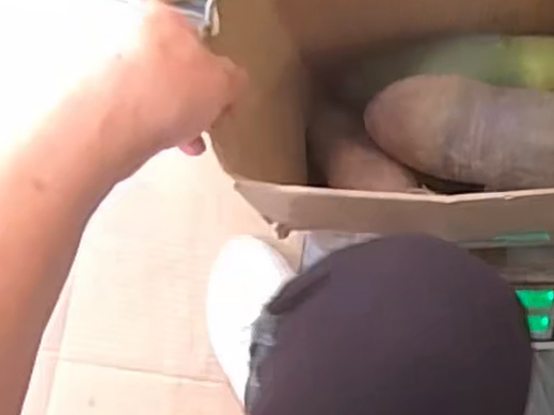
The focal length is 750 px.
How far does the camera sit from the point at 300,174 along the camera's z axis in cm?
60.5

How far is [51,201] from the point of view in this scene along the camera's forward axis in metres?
0.31

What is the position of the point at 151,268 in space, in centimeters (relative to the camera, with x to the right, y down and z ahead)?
(-11.1, 6.1, 76.6)

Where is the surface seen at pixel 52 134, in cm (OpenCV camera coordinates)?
(-8.0, -2.6, 31.9)

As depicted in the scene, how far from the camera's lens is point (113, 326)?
761 millimetres

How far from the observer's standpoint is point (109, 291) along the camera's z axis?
2.504 feet

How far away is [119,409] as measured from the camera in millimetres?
751

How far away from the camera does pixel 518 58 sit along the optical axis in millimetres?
521

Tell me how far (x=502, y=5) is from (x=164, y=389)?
0.47 m

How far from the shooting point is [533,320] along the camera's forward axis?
2.197 ft

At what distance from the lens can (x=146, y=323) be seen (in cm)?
76.0

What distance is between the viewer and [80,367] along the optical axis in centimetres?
75.6

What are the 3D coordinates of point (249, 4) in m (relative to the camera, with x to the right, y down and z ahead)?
(-0.010, -0.109, 0.436)
